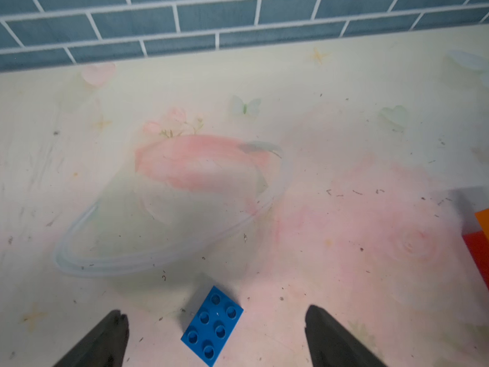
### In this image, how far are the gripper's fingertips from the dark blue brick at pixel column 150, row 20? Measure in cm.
The straight-line distance between the gripper tips and the dark blue brick at pixel column 150, row 20 is 37.2 cm.

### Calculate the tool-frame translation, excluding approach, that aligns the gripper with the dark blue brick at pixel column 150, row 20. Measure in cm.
The sideways and vertical offset from the gripper's axis to the dark blue brick at pixel column 150, row 20 is 9.6 cm to the left and 15.9 cm up.

